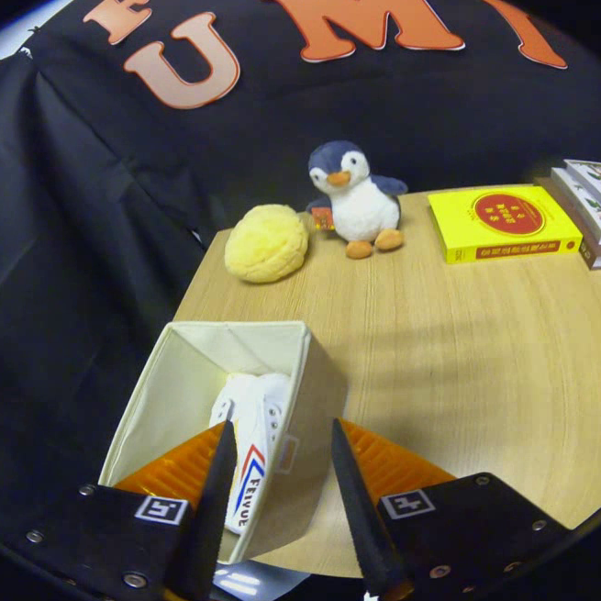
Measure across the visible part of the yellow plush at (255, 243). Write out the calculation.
Actual span ≈ 14.7 cm
Edges: (227, 243), (307, 243)
Apparent span = 307 − 227 = 80 px
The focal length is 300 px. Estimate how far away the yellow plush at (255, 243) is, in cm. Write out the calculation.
Depth = focal length × actual span / apparent span = 300 × 14.7 / 80 = 55.1 cm
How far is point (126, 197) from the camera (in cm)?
84.5
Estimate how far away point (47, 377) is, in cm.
65.1
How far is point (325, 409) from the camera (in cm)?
28.8
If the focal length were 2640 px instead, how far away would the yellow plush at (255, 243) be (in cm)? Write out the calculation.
Depth = focal length × actual span / apparent span = 2640 × 14.7 / 80 = 485.1 cm
